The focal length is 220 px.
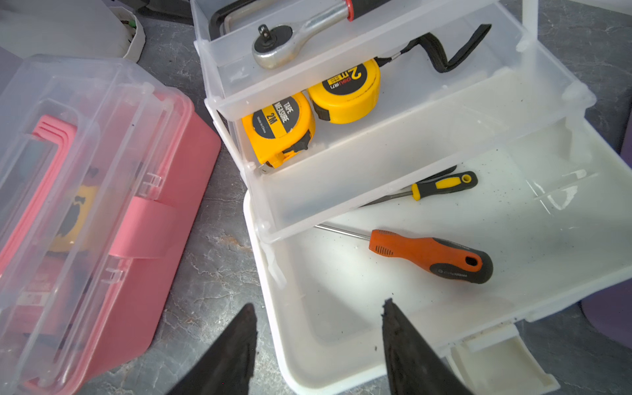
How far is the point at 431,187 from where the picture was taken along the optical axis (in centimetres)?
21.8

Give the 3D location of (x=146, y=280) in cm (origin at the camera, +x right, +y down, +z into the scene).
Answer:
(-16.6, 8.0, 21.6)

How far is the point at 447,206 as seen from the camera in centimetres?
22.5

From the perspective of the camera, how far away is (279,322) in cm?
16.0

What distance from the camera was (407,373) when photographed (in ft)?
0.247

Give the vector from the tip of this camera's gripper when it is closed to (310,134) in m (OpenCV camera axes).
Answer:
(-0.005, -0.092, 0.073)

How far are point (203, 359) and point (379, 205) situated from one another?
0.658 ft

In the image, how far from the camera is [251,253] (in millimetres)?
249

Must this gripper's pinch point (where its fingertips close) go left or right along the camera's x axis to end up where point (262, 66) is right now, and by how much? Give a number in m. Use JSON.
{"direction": "left", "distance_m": 0.039}

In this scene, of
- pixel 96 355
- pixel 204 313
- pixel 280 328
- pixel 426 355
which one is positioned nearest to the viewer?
pixel 426 355

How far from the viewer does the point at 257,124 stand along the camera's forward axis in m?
0.168

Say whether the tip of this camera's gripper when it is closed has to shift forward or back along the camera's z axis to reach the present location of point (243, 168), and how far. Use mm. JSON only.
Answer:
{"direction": "forward", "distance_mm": 72}

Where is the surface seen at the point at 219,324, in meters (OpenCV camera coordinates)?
(-0.103, 0.129, 0.235)

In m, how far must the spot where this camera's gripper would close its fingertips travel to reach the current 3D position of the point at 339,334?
0.140

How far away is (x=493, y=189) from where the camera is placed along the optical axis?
22.1 cm

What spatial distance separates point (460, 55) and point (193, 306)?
1.100 ft

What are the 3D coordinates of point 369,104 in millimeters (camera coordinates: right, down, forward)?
(40, -62, 164)

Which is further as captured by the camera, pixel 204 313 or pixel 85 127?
pixel 204 313

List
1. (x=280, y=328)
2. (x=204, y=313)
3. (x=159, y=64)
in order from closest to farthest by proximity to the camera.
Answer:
1. (x=280, y=328)
2. (x=204, y=313)
3. (x=159, y=64)

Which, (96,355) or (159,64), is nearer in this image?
(96,355)

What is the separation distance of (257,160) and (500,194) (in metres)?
0.234

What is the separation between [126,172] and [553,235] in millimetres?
384

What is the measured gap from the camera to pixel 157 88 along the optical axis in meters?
0.211

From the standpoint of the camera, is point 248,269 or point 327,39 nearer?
point 327,39

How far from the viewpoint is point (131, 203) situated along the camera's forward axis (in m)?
0.191

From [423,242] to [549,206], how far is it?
129 mm

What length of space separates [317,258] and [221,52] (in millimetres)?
191
